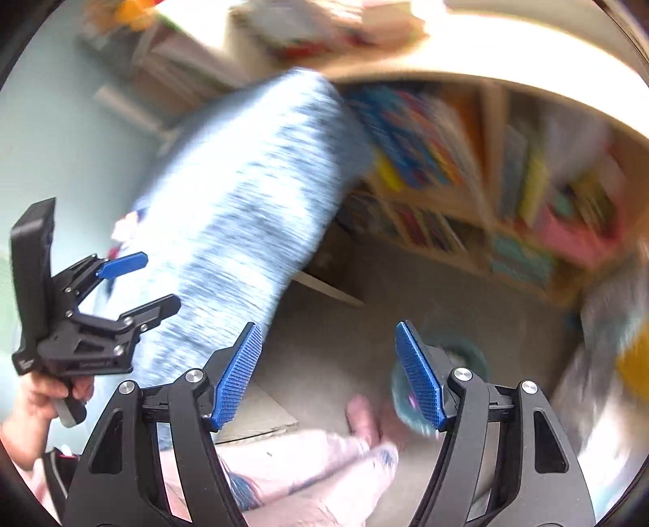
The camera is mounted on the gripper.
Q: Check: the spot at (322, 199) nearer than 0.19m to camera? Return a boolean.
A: false
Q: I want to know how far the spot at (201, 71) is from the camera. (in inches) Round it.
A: 15in
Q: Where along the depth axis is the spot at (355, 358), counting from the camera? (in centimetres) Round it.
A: 88cm
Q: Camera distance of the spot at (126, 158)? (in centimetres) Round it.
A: 58cm
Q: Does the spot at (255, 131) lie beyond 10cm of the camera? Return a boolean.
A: true
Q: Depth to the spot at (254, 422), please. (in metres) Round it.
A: 0.77m
